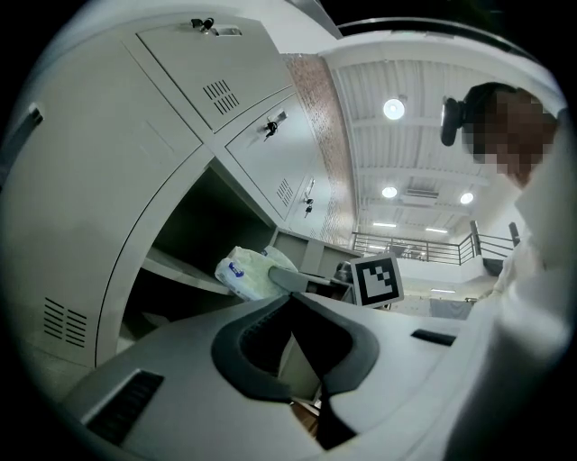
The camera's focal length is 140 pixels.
- whether the packet is farther from the viewer than the spot at pixel (406,187)
Answer yes or no. Not visible? Then just say "None".
- No.
- Quick one: the spot at pixel (377,209) or the spot at pixel (331,106), which is farther out from the camera?
- The spot at pixel (377,209).
